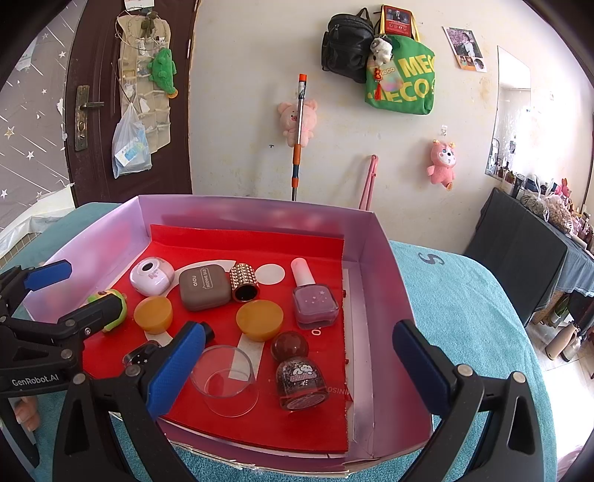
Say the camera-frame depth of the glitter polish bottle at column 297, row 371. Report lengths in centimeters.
12cm

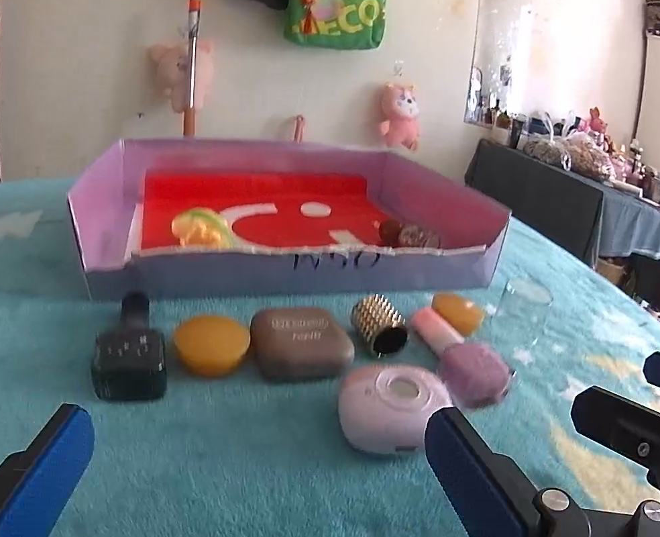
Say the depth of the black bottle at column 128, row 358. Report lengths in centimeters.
16cm

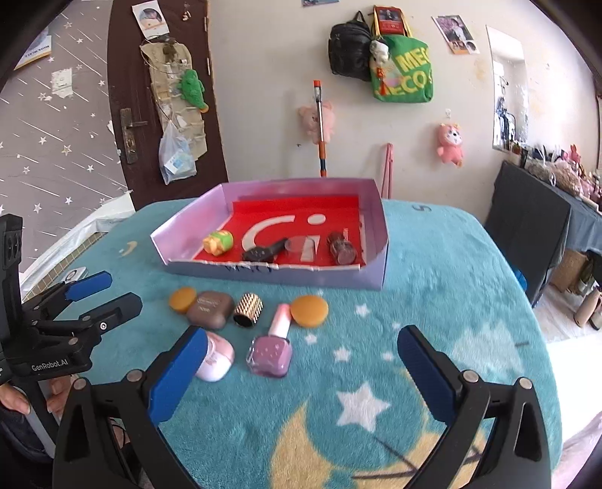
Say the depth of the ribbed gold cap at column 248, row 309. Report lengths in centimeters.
22cm

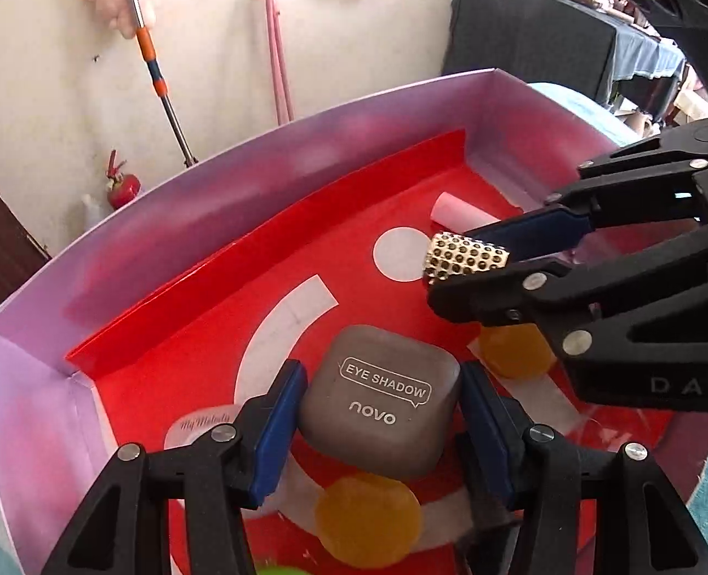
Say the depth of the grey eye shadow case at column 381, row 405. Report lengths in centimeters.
10cm

